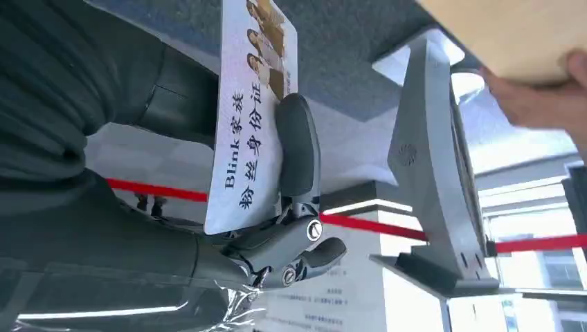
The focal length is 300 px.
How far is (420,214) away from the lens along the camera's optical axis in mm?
1138

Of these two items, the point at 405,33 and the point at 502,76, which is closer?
the point at 502,76

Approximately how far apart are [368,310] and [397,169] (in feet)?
7.615

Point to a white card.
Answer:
[252,111]

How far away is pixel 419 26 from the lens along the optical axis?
126.8 centimetres

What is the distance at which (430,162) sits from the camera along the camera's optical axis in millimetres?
1140

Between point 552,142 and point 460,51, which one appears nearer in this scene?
point 460,51

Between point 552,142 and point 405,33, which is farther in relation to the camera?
point 552,142

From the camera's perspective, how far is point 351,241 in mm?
3422

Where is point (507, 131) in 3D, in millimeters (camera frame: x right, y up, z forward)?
(1627, 279, 2257)

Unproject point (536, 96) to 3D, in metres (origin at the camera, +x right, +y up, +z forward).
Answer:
(0.298, 0.089, 0.365)

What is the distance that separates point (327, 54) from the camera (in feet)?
4.721

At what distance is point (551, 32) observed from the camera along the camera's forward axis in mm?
292

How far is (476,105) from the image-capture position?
6.210 ft

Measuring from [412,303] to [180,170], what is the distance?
279.8 centimetres

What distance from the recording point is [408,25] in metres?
1.268

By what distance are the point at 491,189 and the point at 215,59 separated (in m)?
3.162

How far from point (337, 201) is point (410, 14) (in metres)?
2.743
